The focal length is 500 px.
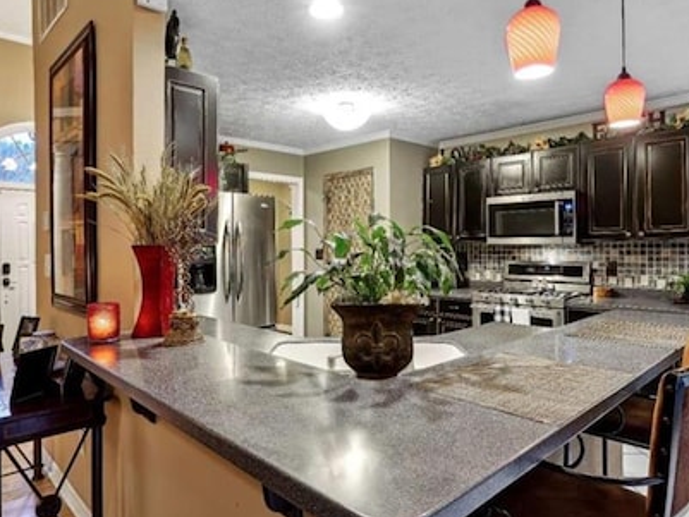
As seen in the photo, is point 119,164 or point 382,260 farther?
point 119,164

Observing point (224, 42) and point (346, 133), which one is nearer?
point (224, 42)

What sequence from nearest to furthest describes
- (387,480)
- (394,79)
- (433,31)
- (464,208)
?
1. (387,480)
2. (433,31)
3. (394,79)
4. (464,208)

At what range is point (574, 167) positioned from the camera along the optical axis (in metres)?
4.22

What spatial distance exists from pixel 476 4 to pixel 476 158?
8.46ft

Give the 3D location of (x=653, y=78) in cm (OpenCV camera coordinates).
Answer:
(218, -127, 355)

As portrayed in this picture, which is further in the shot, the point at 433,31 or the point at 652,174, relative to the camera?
the point at 652,174

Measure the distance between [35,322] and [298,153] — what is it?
3978 millimetres

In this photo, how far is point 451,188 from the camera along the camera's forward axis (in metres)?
5.07

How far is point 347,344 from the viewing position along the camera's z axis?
4.35 ft

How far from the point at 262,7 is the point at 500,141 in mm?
3294

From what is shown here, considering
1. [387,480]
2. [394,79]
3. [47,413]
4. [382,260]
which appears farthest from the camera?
[394,79]

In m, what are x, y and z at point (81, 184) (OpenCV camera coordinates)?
(-1.33, -0.37, 2.54)

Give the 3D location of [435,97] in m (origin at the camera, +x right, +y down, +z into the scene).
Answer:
(0.72, -1.28, 3.98)

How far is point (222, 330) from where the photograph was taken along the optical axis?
7.06ft

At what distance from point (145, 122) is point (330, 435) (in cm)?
158

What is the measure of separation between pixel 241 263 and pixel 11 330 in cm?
364

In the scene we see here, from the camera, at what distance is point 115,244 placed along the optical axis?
7.28 feet

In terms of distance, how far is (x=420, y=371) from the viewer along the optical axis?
1.40 meters

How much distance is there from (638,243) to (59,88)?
4.34 m

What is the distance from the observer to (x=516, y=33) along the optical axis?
66.1 inches

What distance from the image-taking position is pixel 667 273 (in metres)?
4.02

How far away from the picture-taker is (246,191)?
424 centimetres
